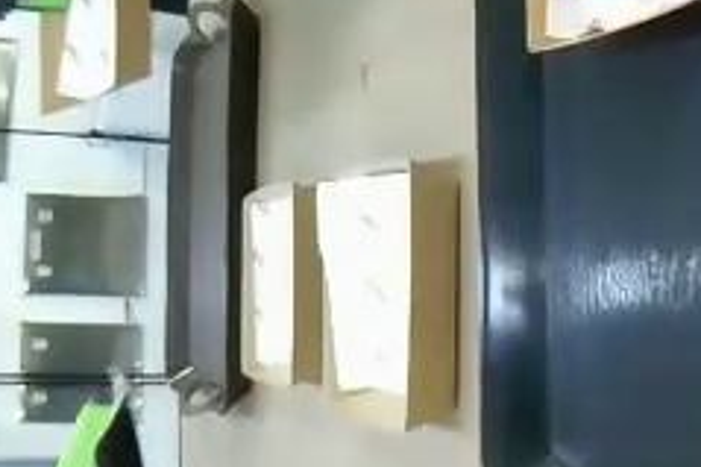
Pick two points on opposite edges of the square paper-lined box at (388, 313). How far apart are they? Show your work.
Physical size ≈ 14.5 cm
Opposite edges: (388, 168), (388, 427)
Size in pixels = 427 − 168 = 259 px
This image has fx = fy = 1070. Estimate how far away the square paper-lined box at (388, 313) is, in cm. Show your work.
Depth = focal length × physical size / size in pixels = 1070 × 14.5 / 259 = 59.9 cm
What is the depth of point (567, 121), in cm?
45.7
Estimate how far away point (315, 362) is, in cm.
72.1
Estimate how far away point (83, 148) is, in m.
4.16
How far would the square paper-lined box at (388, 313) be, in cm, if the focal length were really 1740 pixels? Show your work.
Depth = focal length × physical size / size in pixels = 1740 × 14.5 / 259 = 97.4 cm
